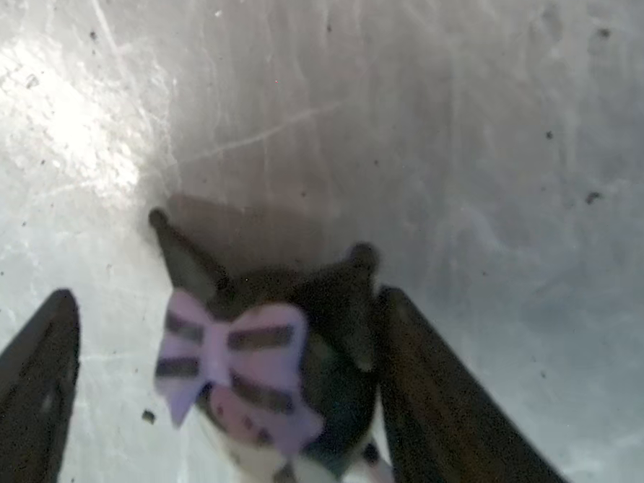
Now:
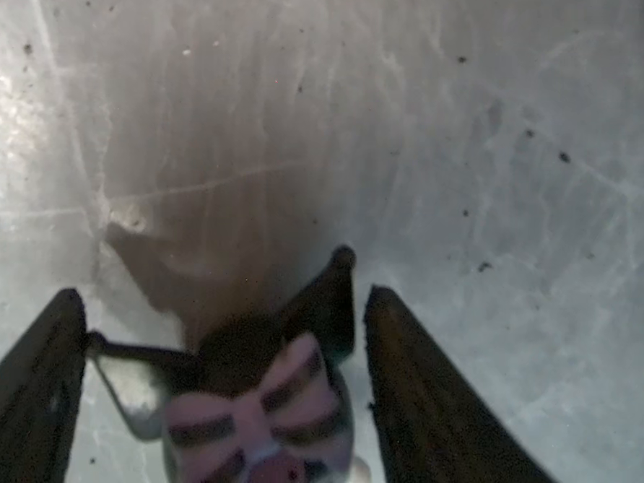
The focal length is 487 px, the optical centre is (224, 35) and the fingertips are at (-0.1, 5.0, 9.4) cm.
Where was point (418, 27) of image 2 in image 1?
out of view
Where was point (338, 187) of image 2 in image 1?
[392, 122]
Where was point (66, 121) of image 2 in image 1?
[131, 92]
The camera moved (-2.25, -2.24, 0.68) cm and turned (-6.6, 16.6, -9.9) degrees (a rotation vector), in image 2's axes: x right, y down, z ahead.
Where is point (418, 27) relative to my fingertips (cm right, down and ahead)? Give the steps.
Same point in image 1: out of view, so can't triangulate
Estimated depth ≈ 9.8 cm
Right of the camera = (x - centre x) · depth / focal length = (418 - 224) · 9.8 / 487 = 3.9 cm
Down from the camera = (y - centre y) · depth / focal length = (27 - 35) · 9.8 / 487 = -0.2 cm
Offset = (right, down, depth) - fingertips = (3.9, -0.2, 9.8) - (-0.1, 5.0, 9.4) = (4.0, -5.2, 0.4) cm
Would closing now pinch that exact spot? no
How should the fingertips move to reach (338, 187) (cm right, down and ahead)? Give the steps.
Same point in image 1: (392, 122)
Lens distortion: small
Corrected for the turn = (392, 122) rotated by (6.6, -16.6, 9.9) degrees = (232, 76)
Shift in y = 76 - 187 = -111 px
Pixels from centre = 76 - 35 = 41 px
Depth = (focal length · move down - pixels from centre · move ahead) / shift = (487 · (-2.24) - 41 · 0.68) / (-111) = (-1090.88 - 27.88) / (-111) = -1118.76 / (-111) = 10.1 cm
Right of the camera ≈ 2.4 cm
Down from the camera ≈ 2.9 cm
Offset = (right, down, depth) - fingertips = (2.4, 2.9, 10.1) - (-0.1, 5.0, 9.4) = (2.5, -2.1, 0.7) cm
Would closing now pinch that exact spot? no
